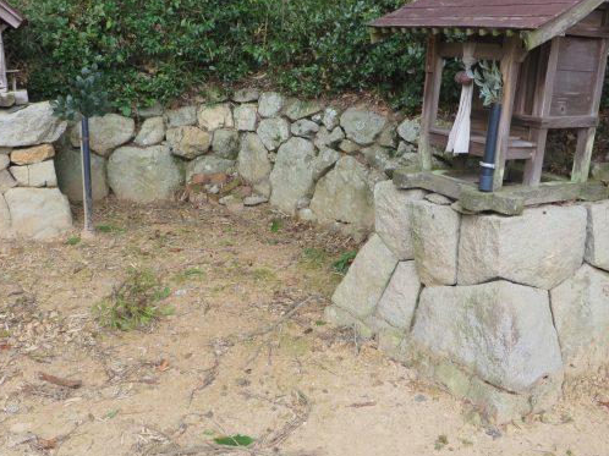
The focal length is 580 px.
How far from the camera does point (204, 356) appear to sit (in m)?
3.94

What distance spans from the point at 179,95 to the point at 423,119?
3.40 m

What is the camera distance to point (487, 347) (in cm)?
350

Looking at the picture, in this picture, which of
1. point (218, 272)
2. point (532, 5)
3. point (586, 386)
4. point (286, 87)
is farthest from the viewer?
point (286, 87)

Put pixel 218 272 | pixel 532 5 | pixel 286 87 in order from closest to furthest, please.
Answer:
1. pixel 532 5
2. pixel 218 272
3. pixel 286 87

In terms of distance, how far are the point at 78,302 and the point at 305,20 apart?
11.3 feet

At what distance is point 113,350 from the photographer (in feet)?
13.0

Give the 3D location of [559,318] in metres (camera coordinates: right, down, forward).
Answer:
(1.57, 0.55, 3.64)

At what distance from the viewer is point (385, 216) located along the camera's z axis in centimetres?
411

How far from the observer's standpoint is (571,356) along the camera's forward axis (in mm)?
3695

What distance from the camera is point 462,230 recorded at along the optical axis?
361cm

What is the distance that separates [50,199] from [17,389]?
7.81ft

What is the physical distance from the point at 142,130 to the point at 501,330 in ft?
14.7

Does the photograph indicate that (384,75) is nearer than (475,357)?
No

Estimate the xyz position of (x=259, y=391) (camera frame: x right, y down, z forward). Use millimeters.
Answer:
(-276, 1005, 3631)

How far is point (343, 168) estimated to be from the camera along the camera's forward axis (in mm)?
5648

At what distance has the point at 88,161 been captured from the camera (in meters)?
5.40

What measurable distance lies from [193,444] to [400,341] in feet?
5.02

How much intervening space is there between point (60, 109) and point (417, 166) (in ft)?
10.7

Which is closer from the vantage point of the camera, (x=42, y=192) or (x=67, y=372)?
(x=67, y=372)

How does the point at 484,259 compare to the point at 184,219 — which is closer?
the point at 484,259

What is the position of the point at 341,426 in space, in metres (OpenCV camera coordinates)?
(0.21, 1.13, 3.39)

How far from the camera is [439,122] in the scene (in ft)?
15.7
